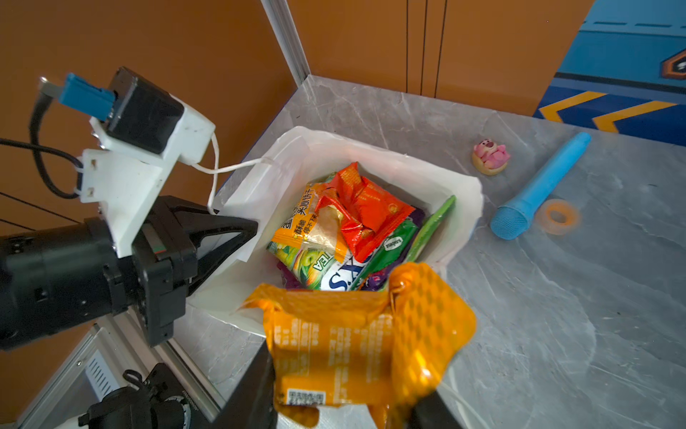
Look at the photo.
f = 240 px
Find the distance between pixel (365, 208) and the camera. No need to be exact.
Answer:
That's 25 cm.
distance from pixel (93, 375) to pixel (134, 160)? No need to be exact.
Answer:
Close to 61 cm.
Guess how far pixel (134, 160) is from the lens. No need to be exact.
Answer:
Maybe 13 cm.
